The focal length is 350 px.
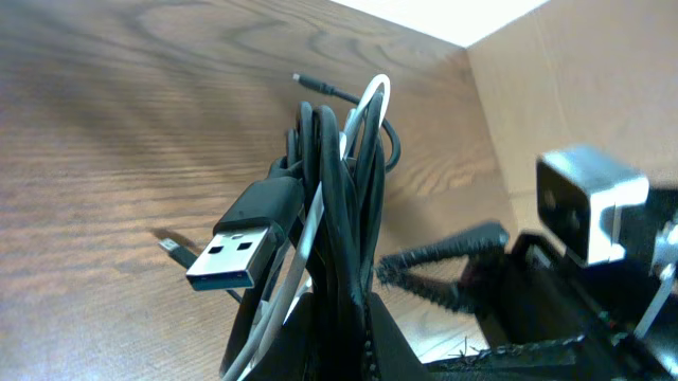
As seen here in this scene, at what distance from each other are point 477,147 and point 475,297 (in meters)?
0.67

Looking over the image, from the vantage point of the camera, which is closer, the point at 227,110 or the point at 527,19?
the point at 227,110

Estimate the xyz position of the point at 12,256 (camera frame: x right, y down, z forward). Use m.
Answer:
(-0.239, 0.048, 0.247)

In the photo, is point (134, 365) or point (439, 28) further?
point (439, 28)

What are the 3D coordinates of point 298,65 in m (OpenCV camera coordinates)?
(-0.061, -0.177, 0.483)

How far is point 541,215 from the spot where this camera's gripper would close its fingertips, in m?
0.14

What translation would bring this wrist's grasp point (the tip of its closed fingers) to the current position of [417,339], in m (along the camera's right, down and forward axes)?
(0.118, 0.194, 0.431)

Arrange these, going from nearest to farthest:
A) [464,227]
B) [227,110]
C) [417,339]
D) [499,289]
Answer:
[499,289]
[227,110]
[417,339]
[464,227]

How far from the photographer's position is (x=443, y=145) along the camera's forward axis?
0.71 metres

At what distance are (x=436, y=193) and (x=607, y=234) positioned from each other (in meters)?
0.52

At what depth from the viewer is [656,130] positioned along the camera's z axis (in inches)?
25.83

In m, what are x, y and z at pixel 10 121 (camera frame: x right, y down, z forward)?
(-0.256, -0.054, 0.263)

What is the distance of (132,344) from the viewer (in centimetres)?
28.4

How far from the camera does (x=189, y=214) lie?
33.8cm

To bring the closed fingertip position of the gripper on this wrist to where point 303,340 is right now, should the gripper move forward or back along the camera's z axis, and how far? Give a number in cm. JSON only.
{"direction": "back", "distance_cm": 2.8}

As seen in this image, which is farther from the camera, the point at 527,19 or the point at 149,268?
the point at 527,19

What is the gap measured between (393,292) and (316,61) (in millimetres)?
362

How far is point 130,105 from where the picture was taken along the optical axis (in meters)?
0.32

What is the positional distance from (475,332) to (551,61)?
611 millimetres

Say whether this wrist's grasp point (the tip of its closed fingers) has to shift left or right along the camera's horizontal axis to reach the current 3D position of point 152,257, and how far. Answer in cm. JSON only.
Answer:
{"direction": "left", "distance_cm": 17.0}

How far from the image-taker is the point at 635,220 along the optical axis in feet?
0.45

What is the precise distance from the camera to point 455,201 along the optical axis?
2.272 feet

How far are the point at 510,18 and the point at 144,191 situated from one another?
862 millimetres

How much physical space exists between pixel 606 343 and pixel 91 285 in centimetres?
34.0

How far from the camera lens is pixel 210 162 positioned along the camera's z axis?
0.36m

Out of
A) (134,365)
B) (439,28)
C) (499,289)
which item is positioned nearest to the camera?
(499,289)

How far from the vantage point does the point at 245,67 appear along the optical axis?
42.2 cm
